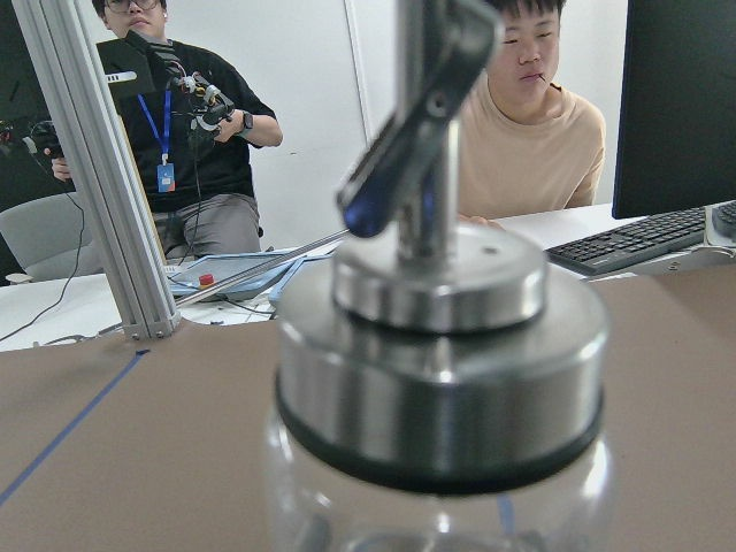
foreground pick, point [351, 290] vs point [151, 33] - Point [351, 290]
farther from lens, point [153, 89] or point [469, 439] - Point [153, 89]
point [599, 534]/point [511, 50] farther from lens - Point [511, 50]
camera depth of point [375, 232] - 17.8 centimetres
